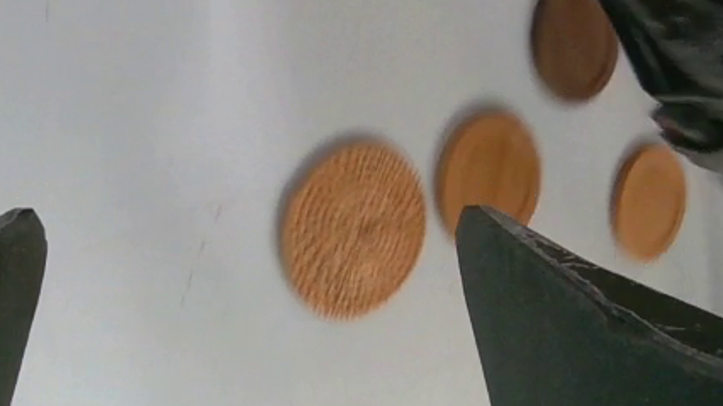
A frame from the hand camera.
For the woven coaster at pixel (352, 233), the width is 0.098 metres.
Along the camera's viewing axis, the woven coaster at pixel (352, 233) is 0.403 metres out.
